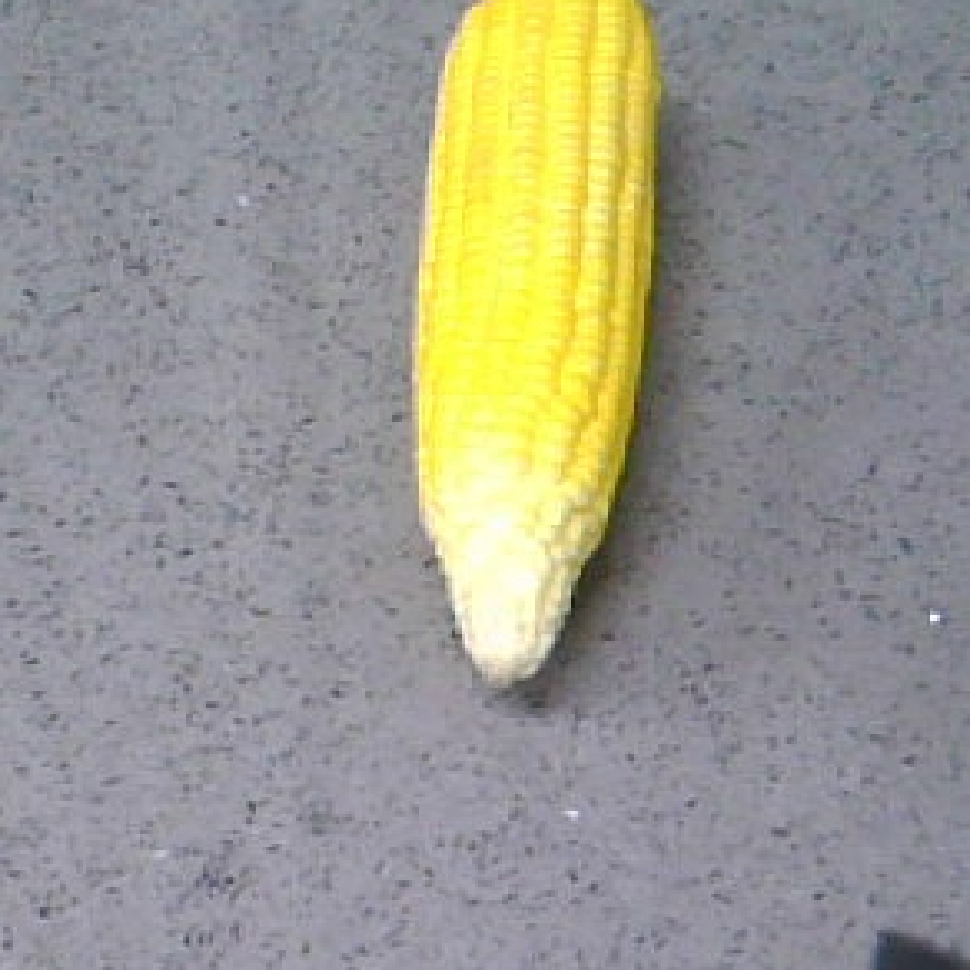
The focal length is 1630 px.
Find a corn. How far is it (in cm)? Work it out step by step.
Pixel: (539, 207)
Endpoints: (419, 315), (641, 331)
Size in pixels = √((641 − 419)² + (331 − 315)²) = 223 px
True size ≈ 4.5 cm
Depth = focal length × true size / size in pixels = 1630 × 4.5 / 223 = 32.9 cm
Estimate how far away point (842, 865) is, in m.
0.298
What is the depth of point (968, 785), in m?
0.307
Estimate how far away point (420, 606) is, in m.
0.332
